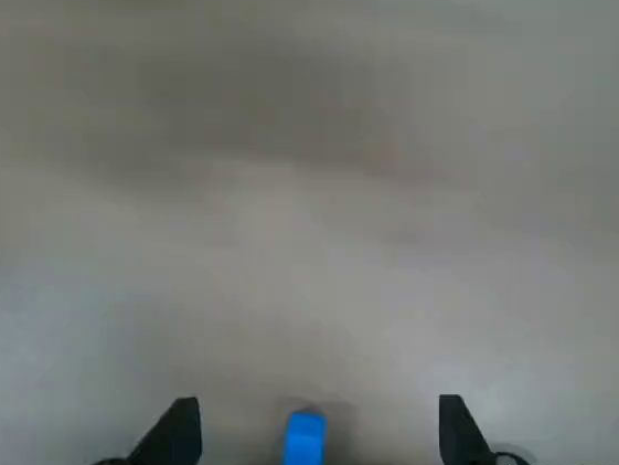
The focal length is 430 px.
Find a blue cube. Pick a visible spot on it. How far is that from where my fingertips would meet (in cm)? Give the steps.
Where the fingertips would meet: at (323, 400), depth ≈ 15.6 cm
Blue cube: at (303, 445), depth ≈ 21.0 cm
Forward = object depth − fingertip depth = 21.0 − 15.6 = 5.4 cm
Right of the fingertips ≈ -1.3 cm
Down from the fingertips ≈ 4.2 cm
Total distance = √(forward² + right² + down²) = √(5.4² + (-1.3)² + 4.2²) = 7.0 cm
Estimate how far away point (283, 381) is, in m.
0.233
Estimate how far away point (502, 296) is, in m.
0.224
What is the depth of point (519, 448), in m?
0.241
